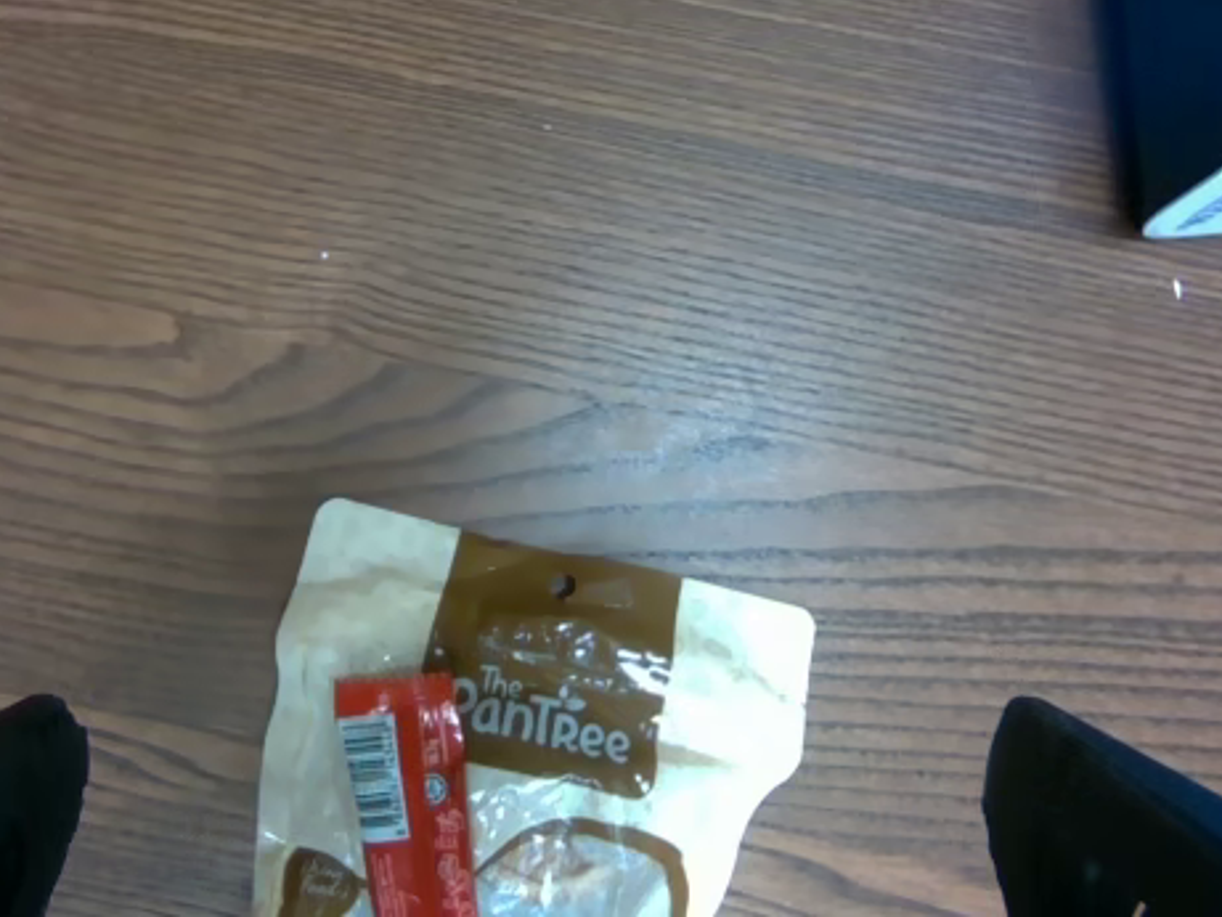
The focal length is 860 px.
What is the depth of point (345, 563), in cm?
26.0
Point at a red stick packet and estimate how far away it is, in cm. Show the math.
Pixel: (398, 722)
Opposite edges: (356, 802), (464, 792)
Size in the image = √((464 - 356)² + (802 - 792)²) = 108 px
Physical size ≈ 2.9 cm
Distance = focal length × physical size / size in the image = 860 × 2.9 / 108 = 23.1 cm
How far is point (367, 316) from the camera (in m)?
0.269
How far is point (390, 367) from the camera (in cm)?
26.8
